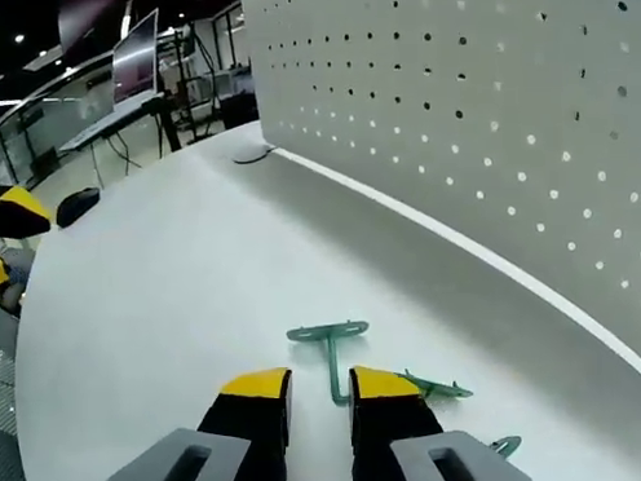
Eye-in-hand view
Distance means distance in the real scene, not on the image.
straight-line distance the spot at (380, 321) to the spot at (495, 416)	9 cm
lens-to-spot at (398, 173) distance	22 cm
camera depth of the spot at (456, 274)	18 cm
